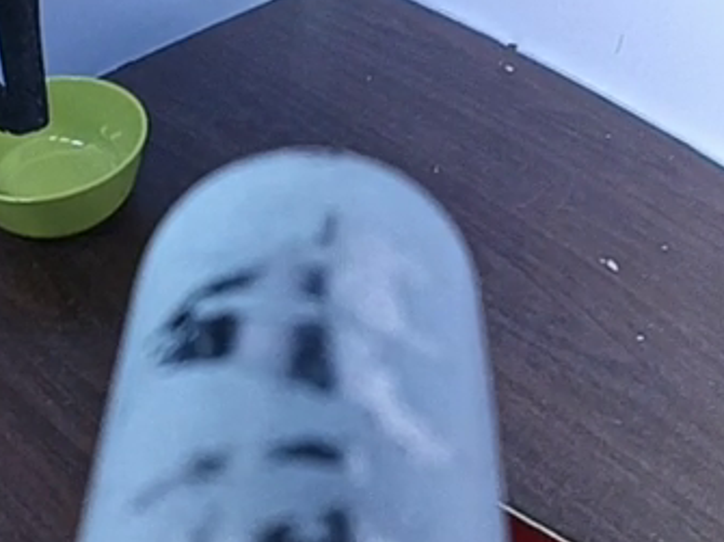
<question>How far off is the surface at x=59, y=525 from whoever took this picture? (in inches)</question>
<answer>Maybe 11.0 in.</answer>
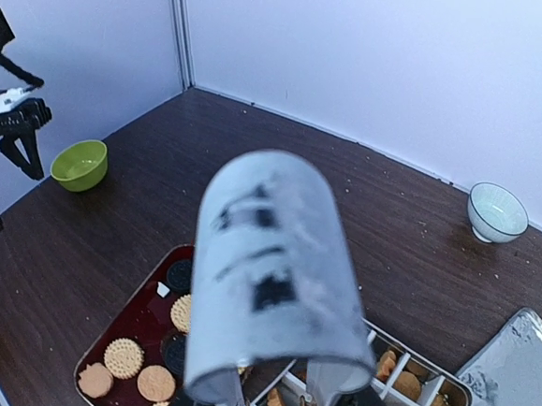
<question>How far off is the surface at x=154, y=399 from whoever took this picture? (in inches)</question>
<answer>Maybe 10.7 in.</answer>
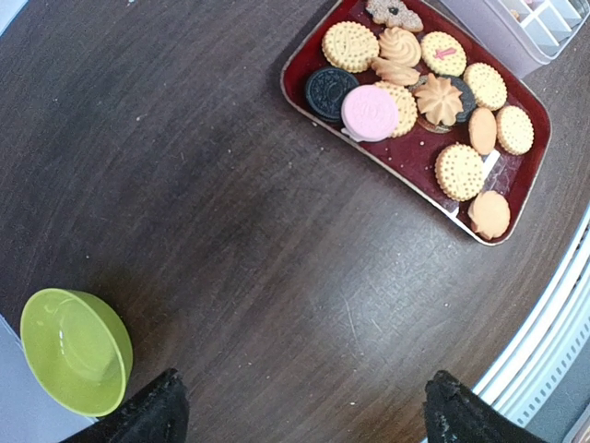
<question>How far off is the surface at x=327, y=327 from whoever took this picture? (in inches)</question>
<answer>Maybe 9.8 in.</answer>
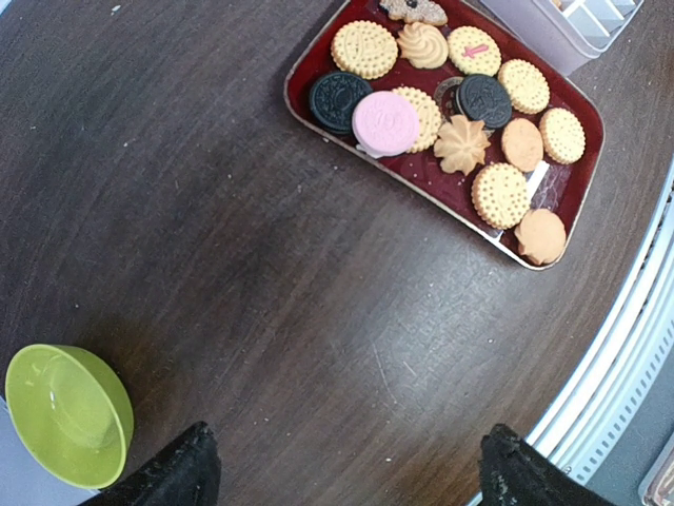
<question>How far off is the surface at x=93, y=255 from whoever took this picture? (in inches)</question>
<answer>Maybe 8.8 in.</answer>
